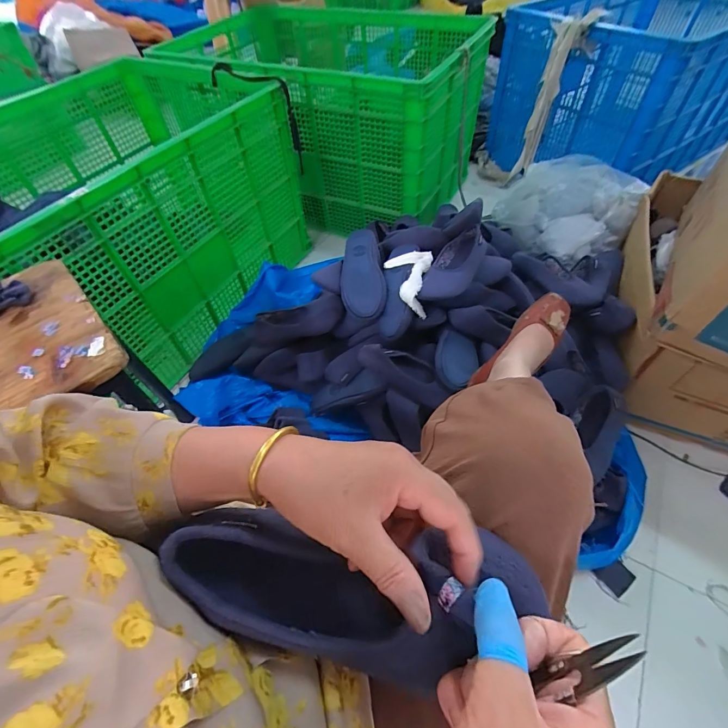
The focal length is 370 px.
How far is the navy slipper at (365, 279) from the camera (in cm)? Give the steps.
Edge pixels: (353, 232), (369, 319)
Actual size across the view ≈ 20.7 cm
Size in the image = √((369 - 353)² + (319 - 232)²) = 88 px
Distance from the camera = focal length · actual size / size in the image = 370 · 20.7 / 88 = 87.0 cm
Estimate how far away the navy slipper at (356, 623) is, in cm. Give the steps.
Edge pixels: (165, 579), (549, 613)
Actual size across the view ≈ 24.3 cm
Size in the image = √((549 - 165)² + (613 - 579)²) = 386 px
Distance from the camera = focal length · actual size / size in the image = 370 · 24.3 / 386 = 23.3 cm
